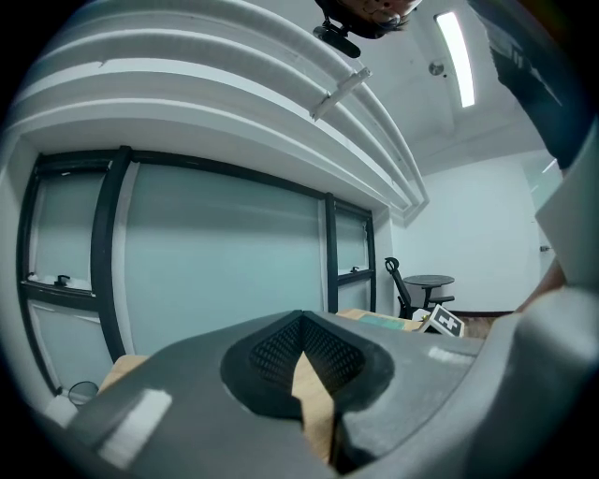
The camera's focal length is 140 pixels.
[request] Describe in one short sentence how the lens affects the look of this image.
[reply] The wide fisheye lens bends straight lines and leaves dark corners.
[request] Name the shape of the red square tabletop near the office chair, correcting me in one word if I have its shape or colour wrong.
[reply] Round
[request] Need depth of the spot at (364, 217) from the camera. [cm]
[reply] 176.8 cm
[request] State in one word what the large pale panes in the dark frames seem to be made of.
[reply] Glass
[request] Does the spot at (371, 211) fall at a range of less than 300 cm from the camera? Return a boolean.
[reply] true
